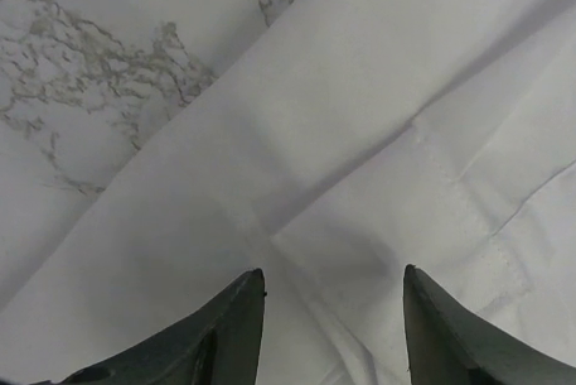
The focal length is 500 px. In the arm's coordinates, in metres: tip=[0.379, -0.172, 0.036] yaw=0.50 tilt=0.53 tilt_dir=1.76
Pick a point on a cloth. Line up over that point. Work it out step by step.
Cloth: at (488, 102)
Going straight down, the gripper lands at: (322, 251)
Gap right in the picture ≈ 0.057 m
Gap up in the picture ≈ 0.048 m
Picture right, in the arm's axes = (cos(yaw), sin(yaw)) = (cos(0.50), sin(0.50)) = (0.878, 0.479)
Picture up, in the arm's axes = (-sin(yaw), cos(yaw)) = (-0.479, 0.878)
Move = gap right × picture right + gap up × picture up = 0.057 × (0.878, 0.479) + 0.048 × (-0.479, 0.878) = (0.027, 0.069) m
Goal = tip + move = (0.379, -0.172) + (0.027, 0.069) = (0.406, -0.103) m
Length of the move = √(0.027² + 0.069²) = 0.074 m
Lined up to begin with (within 0.02 m)? 0.074 ≥ 0.02, so no
